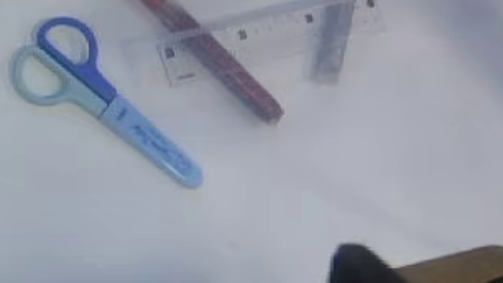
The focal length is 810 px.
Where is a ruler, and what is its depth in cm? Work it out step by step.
Pixel: (288, 28)
Endpoints: (263, 8), (276, 57)
Size in the image = sqrt((276 - 263)^2 + (57 - 8)^2) = 51 px
Real size: about 3.2 cm
Distance = focal length * real size / size in the image = 810 * 3.2 / 51 = 50.8 cm
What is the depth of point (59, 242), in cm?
41.4
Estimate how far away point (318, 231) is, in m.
0.473
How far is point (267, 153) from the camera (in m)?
0.473
